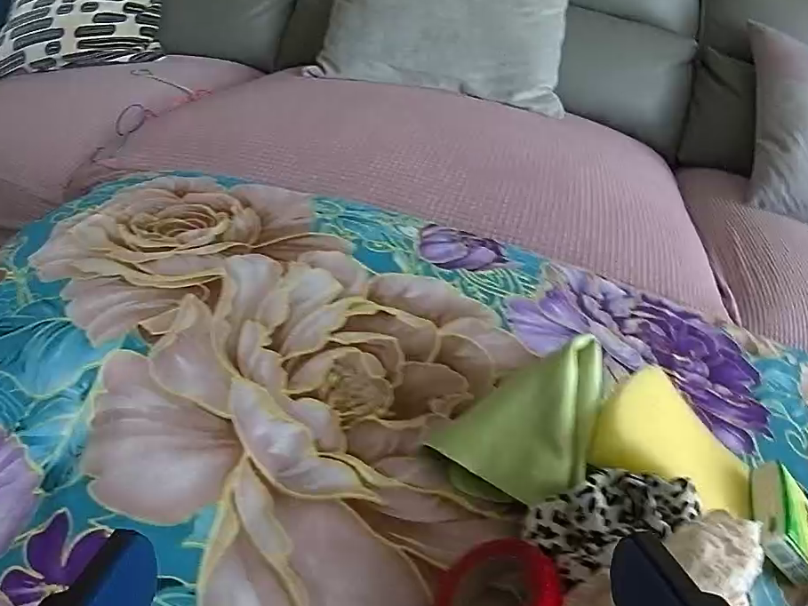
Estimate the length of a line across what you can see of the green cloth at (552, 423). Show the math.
Real size ≈ 8.5 cm
Edge pixels: (459, 489), (604, 387)
Apparent size = sqrt((604 - 459)^2 + (489 - 387)^2) = 177 px
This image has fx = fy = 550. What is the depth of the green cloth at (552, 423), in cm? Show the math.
Depth = focal length * real size / apparent size = 550 * 8.5 / 177 = 26.4 cm
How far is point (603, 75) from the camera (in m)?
0.767
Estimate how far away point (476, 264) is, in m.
0.396
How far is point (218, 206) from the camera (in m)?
0.426
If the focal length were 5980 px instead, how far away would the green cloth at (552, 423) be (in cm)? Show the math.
Depth = focal length * real size / apparent size = 5980 * 8.5 / 177 = 287.2 cm
